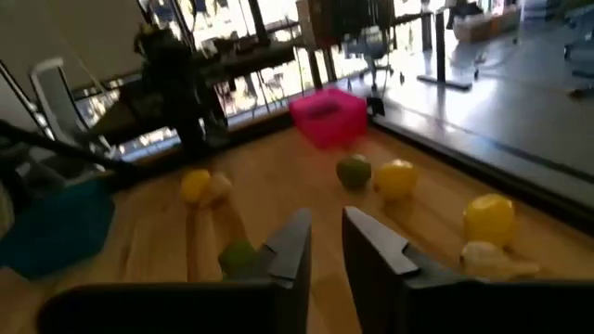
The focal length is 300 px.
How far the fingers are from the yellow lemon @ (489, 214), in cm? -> 26.3
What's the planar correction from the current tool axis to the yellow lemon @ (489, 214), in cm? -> right: 17.7, down: 9.4
